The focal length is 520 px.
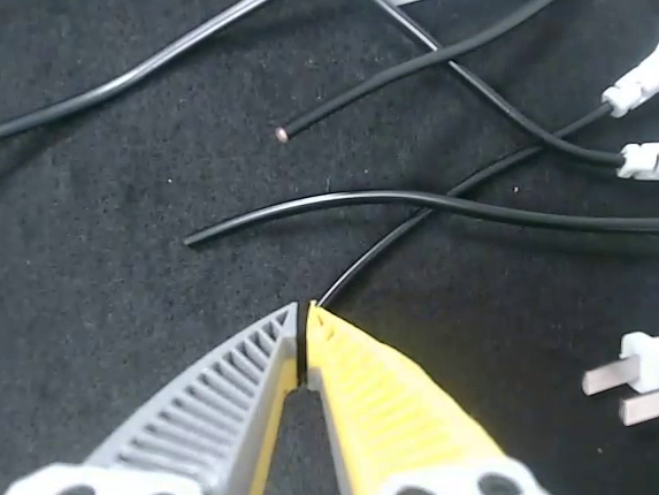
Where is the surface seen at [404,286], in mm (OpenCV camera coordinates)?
(20, 10, 139)

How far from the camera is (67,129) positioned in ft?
0.500

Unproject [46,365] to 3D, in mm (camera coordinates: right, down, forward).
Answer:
(-78, 32, 145)

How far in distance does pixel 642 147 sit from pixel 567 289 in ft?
0.129

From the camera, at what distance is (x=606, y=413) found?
0.131 m

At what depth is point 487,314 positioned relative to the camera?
0.136 m

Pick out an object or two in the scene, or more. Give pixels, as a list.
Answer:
- thin black cable [373, 253]

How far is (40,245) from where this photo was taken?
0.489 feet

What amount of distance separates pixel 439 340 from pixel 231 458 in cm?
7.1

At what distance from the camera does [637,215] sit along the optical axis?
135 millimetres

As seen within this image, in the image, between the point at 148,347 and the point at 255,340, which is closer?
the point at 255,340

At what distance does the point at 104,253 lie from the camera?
14.7 cm

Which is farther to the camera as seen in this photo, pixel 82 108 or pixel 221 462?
pixel 82 108

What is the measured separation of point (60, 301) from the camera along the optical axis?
14.7cm

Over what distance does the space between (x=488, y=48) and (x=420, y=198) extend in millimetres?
48

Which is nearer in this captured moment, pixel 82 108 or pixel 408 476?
pixel 408 476

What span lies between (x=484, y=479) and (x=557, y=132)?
98 millimetres

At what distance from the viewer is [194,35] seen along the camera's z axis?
152 millimetres
